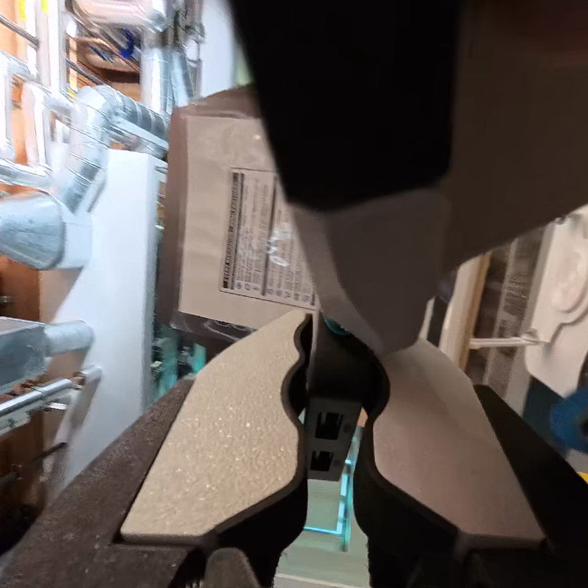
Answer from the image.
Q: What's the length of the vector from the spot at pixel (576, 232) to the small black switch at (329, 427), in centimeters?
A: around 43.0 cm
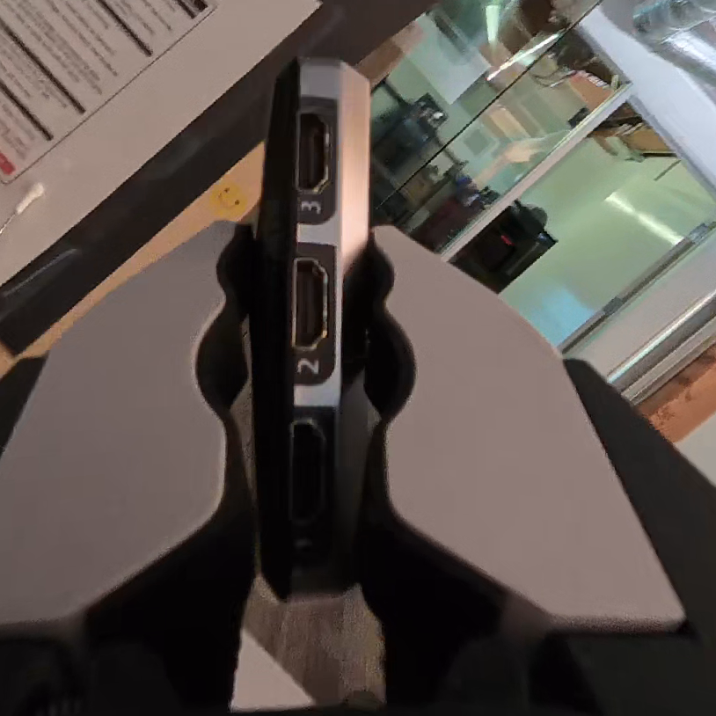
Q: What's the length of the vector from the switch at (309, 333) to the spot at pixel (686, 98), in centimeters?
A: around 430.3 cm
